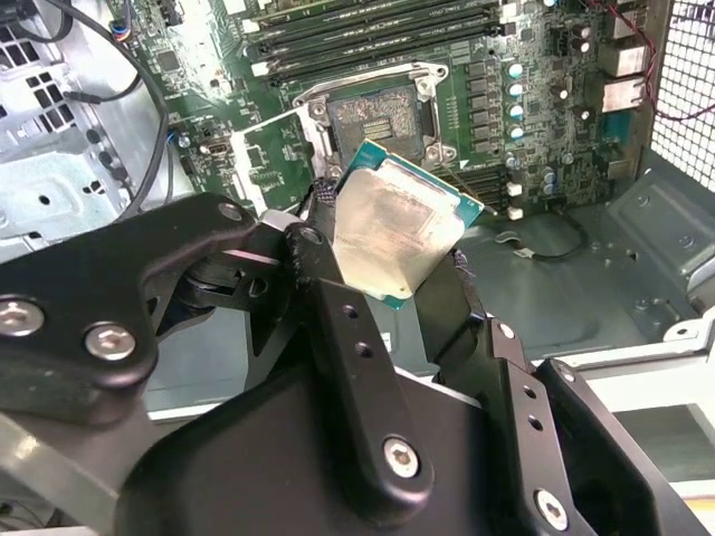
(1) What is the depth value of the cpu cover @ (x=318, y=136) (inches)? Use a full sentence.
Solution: The cpu cover @ (x=318, y=136) lies at roughly 11.8 in from the camera.
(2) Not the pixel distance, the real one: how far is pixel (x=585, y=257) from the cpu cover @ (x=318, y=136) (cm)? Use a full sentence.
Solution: The Euclidean distance from pixel (x=585, y=257) to the cpu cover @ (x=318, y=136) measures 19.5 cm.
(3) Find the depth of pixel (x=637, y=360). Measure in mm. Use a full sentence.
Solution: The depth of pixel (x=637, y=360) is 219 mm.
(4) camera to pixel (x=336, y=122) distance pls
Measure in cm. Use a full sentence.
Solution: The range from the camera to pixel (x=336, y=122) is 29.8 cm.
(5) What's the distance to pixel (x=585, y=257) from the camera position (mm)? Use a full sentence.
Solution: From the lens, pixel (x=585, y=257) is about 291 mm away.
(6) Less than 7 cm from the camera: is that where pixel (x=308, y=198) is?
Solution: No.
